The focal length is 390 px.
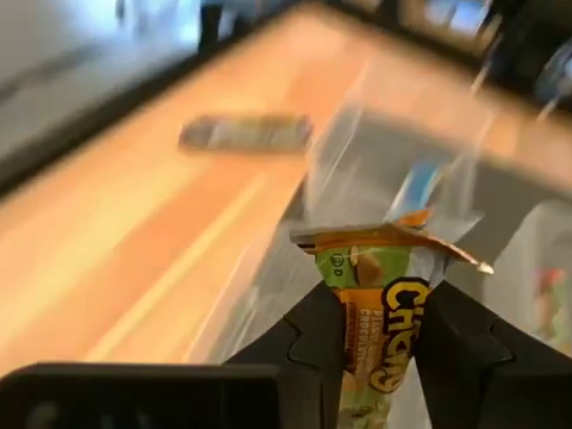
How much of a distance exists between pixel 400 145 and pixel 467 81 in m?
0.229

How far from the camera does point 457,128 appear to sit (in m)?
0.495

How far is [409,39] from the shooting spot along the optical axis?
630mm

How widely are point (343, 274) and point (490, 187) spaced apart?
1.361 ft

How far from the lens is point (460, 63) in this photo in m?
0.610

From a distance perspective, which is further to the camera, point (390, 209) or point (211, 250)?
point (390, 209)

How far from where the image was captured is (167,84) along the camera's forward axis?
460mm

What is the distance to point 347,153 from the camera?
0.435 metres

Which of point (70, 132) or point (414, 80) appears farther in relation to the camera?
point (414, 80)

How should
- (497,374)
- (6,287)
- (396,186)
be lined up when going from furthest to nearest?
1. (396,186)
2. (6,287)
3. (497,374)

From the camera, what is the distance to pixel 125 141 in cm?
39.9

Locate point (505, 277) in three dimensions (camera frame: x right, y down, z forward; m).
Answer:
(0.213, 0.061, 0.352)

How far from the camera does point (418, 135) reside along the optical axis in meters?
0.473

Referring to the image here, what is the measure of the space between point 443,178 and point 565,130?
27.0cm

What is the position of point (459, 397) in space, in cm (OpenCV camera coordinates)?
(2.8, 3.0, 5.9)

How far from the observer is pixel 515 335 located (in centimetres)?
6.1

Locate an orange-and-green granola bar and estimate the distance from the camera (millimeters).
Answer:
(381,312), 82 millimeters

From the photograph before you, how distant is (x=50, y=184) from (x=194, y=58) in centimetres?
24.2
